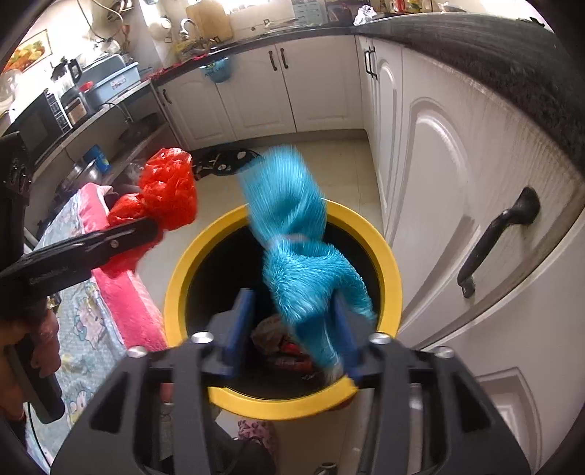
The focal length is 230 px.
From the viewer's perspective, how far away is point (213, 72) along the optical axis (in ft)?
2.98

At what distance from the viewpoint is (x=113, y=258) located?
116 millimetres

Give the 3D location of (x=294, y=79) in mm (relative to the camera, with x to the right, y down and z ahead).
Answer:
(21, -872, 996)

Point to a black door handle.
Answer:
[497,234]

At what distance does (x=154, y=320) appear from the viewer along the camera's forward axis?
0.667 ft

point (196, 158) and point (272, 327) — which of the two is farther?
point (196, 158)

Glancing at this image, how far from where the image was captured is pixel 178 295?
24.8 centimetres

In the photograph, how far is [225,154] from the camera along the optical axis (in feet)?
4.75

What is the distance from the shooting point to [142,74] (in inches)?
37.48

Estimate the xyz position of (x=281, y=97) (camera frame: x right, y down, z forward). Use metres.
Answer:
(-0.051, -0.814, 1.098)

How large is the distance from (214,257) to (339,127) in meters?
1.22

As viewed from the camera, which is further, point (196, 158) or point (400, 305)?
point (196, 158)

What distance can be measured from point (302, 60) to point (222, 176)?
2.791 ft

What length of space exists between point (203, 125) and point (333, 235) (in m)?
1.43

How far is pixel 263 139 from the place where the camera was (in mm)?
1370

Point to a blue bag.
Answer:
(293, 256)

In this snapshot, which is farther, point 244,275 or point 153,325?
point 244,275

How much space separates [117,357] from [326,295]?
210 millimetres

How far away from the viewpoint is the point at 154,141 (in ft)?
4.18
